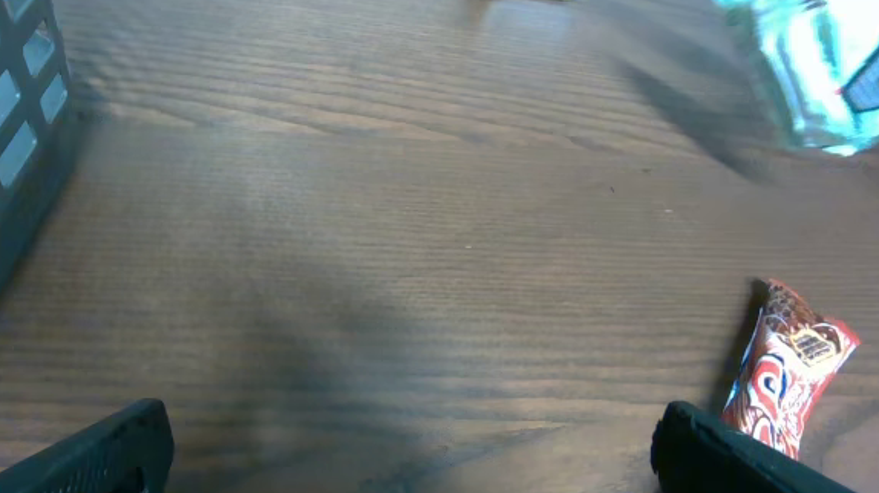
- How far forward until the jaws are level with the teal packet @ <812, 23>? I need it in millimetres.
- around 217 mm
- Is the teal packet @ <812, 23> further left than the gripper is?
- no
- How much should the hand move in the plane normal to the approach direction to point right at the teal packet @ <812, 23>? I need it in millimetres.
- 213 mm to the right and 67 mm up
